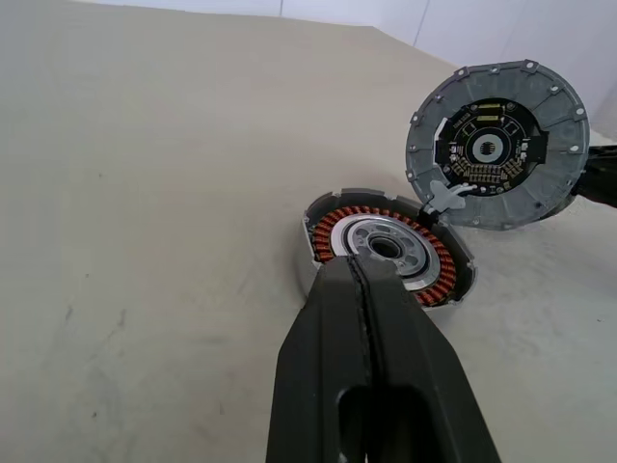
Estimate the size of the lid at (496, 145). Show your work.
True size ≈ 7.8 cm
Edge pixels: (488, 64), (506, 228)
Size in the image = √((506 − 488)² + (228 − 64)²) = 165 px
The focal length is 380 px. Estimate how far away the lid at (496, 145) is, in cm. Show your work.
Distance = focal length × true size / size in the image = 380 × 7.8 / 165 = 18.0 cm
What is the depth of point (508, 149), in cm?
18.2
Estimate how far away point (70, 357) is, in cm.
13.5
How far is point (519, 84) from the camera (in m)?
0.173
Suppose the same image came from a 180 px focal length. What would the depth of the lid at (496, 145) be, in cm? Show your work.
Distance = focal length × true size / size in the image = 180 × 7.8 / 165 = 8.5 cm
